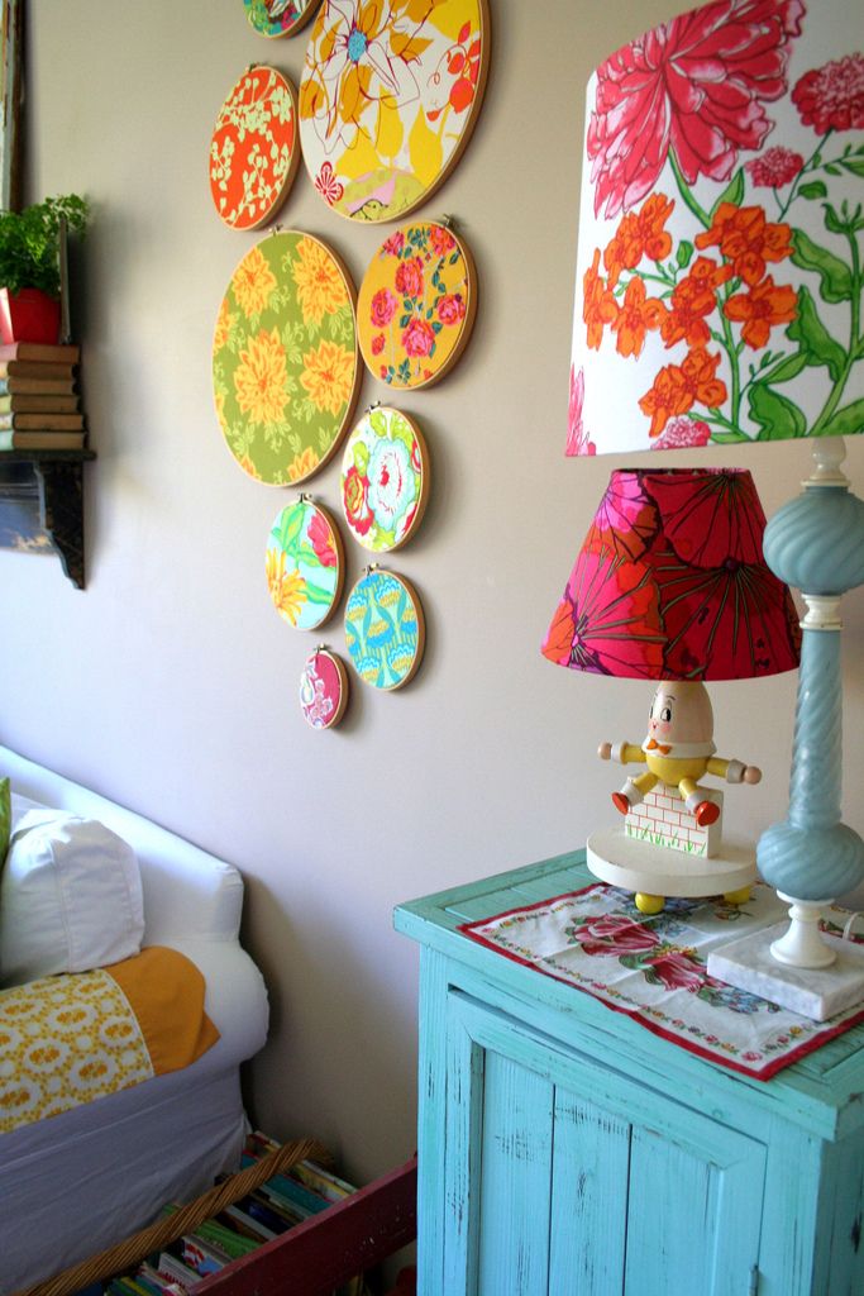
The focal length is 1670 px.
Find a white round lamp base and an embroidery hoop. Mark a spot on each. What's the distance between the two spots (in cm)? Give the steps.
White round lamp base: pixel (668, 867), depth ≈ 131.9 cm
Embroidery hoop: pixel (354, 382), depth ≈ 185.7 cm
Gap in the image plane ≈ 54.3 cm
Depth gap = 185.7 - 131.9 = 53.8 cm
Distance = √(gap in the image plane² + depth gap²) = √(54.3² + 53.8²) = 76.4 cm
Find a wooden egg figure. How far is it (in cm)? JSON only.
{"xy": [673, 809], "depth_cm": 135.0}
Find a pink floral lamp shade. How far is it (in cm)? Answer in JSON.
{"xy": [676, 585], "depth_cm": 126.0}
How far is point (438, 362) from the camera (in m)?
1.723
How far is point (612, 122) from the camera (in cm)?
114.0
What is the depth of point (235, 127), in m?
2.016
